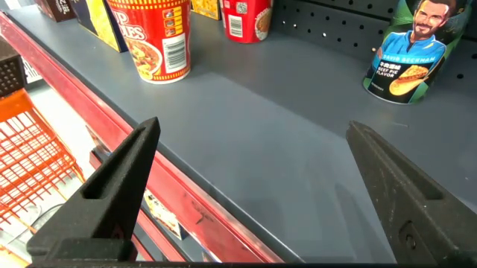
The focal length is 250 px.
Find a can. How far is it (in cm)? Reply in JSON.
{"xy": [425, 32], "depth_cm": 23.7}
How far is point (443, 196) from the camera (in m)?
0.077
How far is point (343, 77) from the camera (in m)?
0.330
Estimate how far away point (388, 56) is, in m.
0.269
